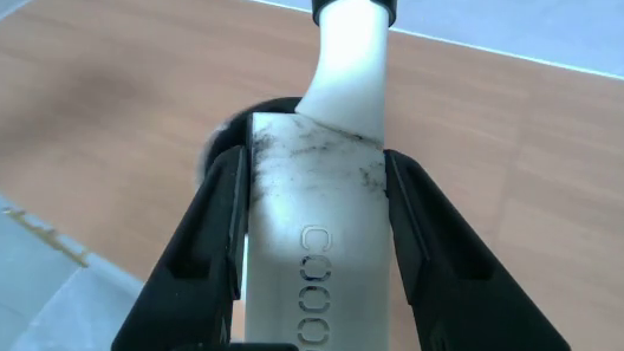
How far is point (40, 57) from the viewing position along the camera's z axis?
794mm

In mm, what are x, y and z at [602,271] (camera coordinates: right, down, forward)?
(329, 109, 460)

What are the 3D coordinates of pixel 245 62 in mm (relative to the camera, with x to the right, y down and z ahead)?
(-128, -216, 727)

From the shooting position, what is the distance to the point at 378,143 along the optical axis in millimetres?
128

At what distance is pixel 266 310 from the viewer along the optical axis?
11.4 centimetres

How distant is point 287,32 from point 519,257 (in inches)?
21.75

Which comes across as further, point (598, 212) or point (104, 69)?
point (104, 69)

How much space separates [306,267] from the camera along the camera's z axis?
11.6cm

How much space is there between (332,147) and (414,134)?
502 millimetres

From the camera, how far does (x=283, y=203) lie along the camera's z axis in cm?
12.0

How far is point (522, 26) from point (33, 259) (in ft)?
4.475

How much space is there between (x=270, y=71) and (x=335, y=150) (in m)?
0.618

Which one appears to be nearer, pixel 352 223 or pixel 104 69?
pixel 352 223

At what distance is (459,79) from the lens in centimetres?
66.2

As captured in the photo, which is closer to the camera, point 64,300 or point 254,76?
point 254,76

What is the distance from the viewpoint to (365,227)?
0.121 m

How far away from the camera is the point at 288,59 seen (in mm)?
715

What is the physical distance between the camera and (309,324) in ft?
0.377

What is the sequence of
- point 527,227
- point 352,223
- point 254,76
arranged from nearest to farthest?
point 352,223 → point 527,227 → point 254,76

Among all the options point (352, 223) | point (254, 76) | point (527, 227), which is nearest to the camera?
point (352, 223)

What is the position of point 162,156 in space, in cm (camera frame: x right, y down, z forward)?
(-23.8, -3.0, 59.8)

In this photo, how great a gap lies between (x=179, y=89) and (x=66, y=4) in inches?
17.86

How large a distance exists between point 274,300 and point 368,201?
42 mm
